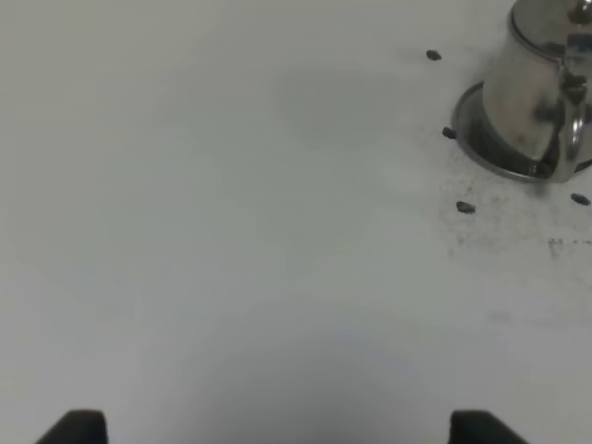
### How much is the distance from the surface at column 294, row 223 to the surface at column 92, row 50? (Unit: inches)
Approximately 8.2 inches.

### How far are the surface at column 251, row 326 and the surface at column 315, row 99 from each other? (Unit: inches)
Approximately 6.9 inches.

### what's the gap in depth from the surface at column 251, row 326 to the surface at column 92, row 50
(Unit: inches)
Approximately 5.2 inches.

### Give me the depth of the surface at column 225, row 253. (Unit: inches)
Approximately 17.1 inches.

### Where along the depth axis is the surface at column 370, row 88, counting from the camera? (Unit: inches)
Approximately 20.4 inches.

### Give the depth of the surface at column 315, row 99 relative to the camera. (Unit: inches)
Approximately 20.1 inches.

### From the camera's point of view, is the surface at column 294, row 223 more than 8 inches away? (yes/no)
Yes.

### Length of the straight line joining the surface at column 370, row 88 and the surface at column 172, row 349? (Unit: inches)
Approximately 9.0 inches.

